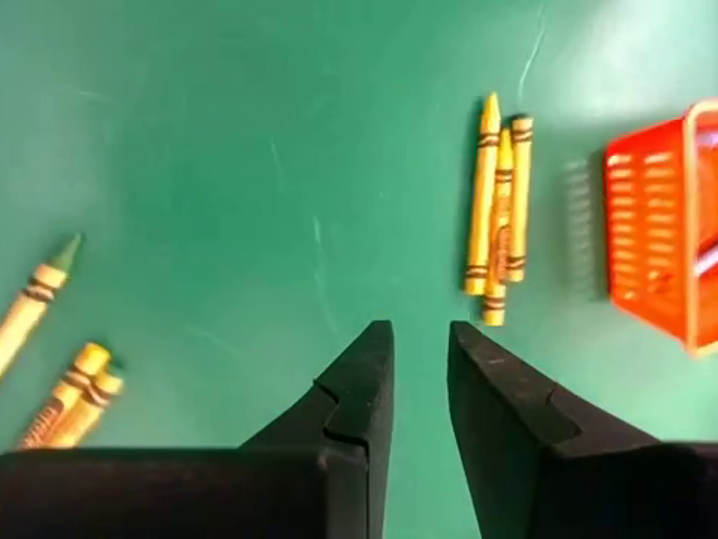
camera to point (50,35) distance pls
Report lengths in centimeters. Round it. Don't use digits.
sixteen centimetres
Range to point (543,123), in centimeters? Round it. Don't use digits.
twenty-four centimetres
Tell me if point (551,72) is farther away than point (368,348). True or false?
true
